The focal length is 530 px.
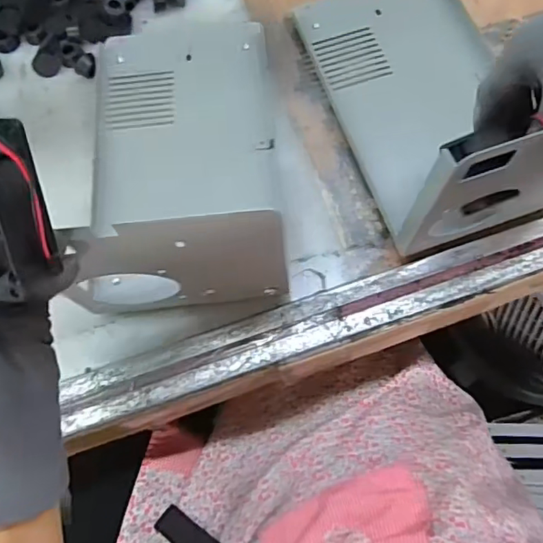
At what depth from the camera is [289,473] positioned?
49.2cm

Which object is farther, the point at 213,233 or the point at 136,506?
the point at 136,506

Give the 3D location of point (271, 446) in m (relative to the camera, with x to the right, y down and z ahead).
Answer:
(0.001, 0.175, 0.555)

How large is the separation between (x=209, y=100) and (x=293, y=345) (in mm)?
231

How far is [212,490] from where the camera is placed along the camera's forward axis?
0.513 metres

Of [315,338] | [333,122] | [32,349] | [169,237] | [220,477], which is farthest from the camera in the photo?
[220,477]

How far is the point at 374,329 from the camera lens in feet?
1.362

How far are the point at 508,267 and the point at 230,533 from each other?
1.048 ft

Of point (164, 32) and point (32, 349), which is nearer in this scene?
point (32, 349)

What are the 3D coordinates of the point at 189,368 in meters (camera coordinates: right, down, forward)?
(-0.063, 0.072, 0.415)

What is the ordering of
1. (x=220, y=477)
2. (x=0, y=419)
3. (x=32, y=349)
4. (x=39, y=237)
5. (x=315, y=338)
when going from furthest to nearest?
(x=220, y=477)
(x=315, y=338)
(x=32, y=349)
(x=0, y=419)
(x=39, y=237)

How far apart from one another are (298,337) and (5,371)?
0.709 ft

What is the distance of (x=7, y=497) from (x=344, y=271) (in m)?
0.269

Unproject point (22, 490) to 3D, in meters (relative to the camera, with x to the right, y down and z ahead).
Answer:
(-0.118, 0.103, 0.265)

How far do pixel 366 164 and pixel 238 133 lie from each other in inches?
4.63

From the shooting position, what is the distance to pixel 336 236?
1.432 feet

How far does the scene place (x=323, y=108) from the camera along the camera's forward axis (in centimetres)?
47.6

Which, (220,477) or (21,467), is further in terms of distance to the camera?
(220,477)

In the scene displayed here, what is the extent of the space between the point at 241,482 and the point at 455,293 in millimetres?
274

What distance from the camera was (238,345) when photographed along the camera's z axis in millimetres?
419

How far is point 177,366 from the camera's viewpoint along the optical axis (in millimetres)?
415

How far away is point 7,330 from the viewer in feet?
0.895

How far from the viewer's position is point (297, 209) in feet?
1.463
